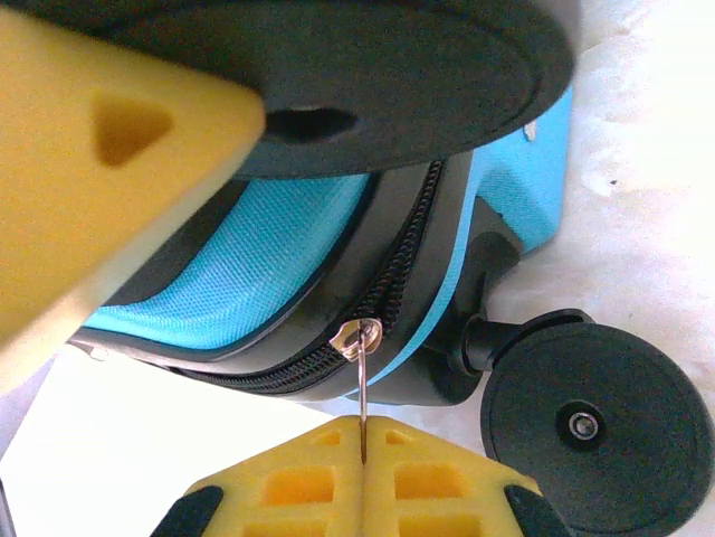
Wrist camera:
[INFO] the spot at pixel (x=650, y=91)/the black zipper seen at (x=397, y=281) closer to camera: the black zipper seen at (x=397, y=281)
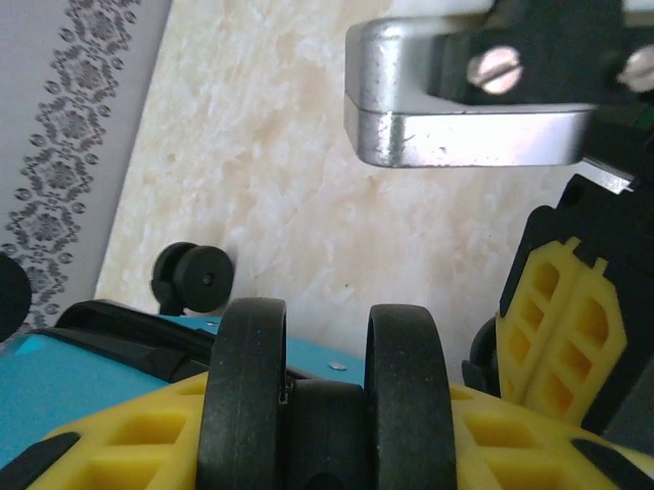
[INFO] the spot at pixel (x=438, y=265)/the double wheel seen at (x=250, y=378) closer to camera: the double wheel seen at (x=250, y=378)
